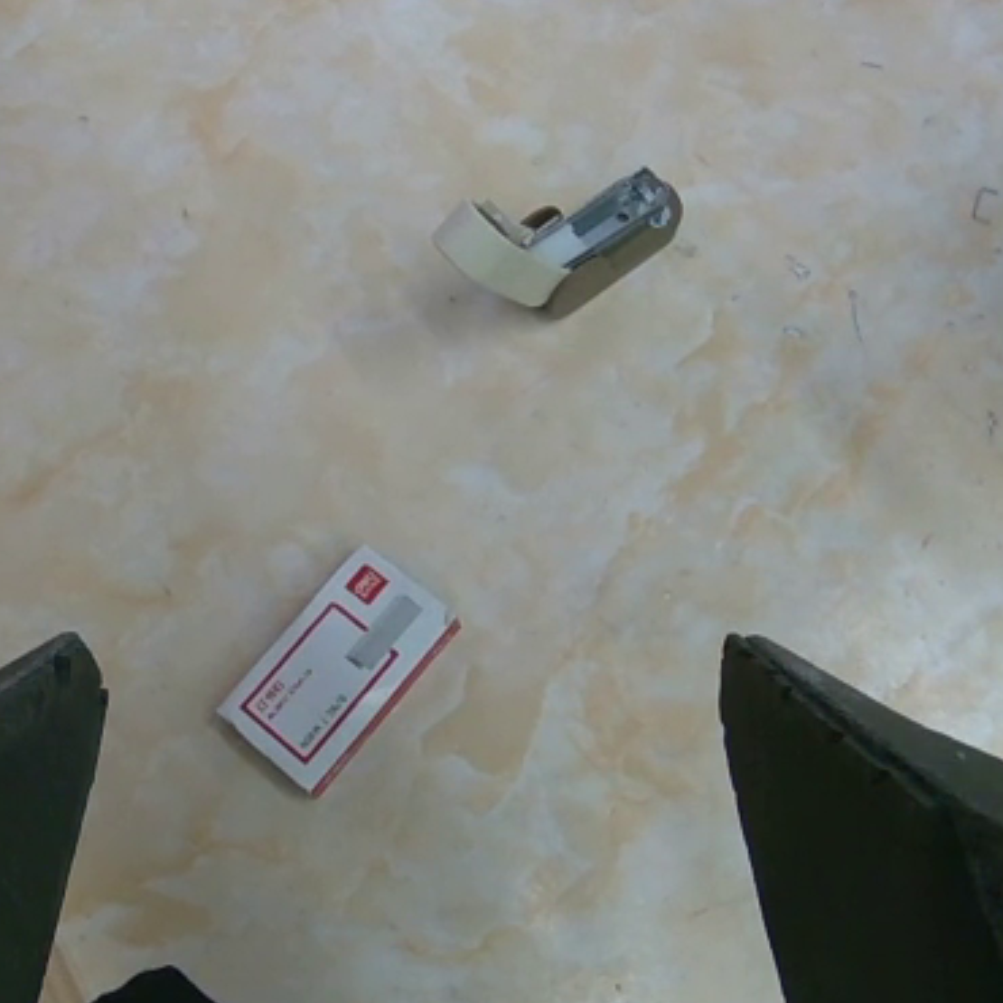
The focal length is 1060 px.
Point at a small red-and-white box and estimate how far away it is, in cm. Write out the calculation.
Location: (337, 670)
Endpoints: (264, 757), (414, 581)
Size in pixels = √((414 − 264)² + (757 − 581)²) = 231 px
Physical size ≈ 6.8 cm
Distance from the camera = focal length × physical size / size in pixels = 1060 × 6.8 / 231 = 31.2 cm
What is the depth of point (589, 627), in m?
0.327
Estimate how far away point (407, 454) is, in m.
0.348
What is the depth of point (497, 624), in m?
0.329
